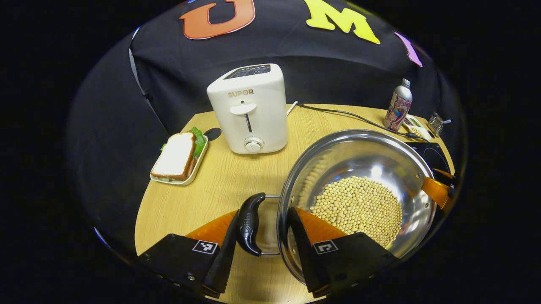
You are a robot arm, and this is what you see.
1. Depth to pixel (166, 191), please. Answer in centimeters. Just the number.
21.2
2. For this image, is the white toaster at (250, 109) less than 13 cm away from the camera?
no
3. Give me the depth of pixel (326, 127). Answer in centimeters. Just the number.
30.4
4. Estimate the real-world distance between the white toaster at (250, 109) and the tray at (196, 168). Answer in centimeters. Just the number.
16.5
5. Of pixel (288, 212) and pixel (252, 156), which is a longer way from the camera?
pixel (252, 156)
6. i need the depth for the tray at (196, 168)
Answer in centimeters. Just the number.
23.3
7. Estimate the distance between the camera and pixel (285, 158). Answer in centimeters. Just the number.
25.1
8. Can you tell how far pixel (246, 226) is from the camera? Answer in centimeters. Just the number.
11.4
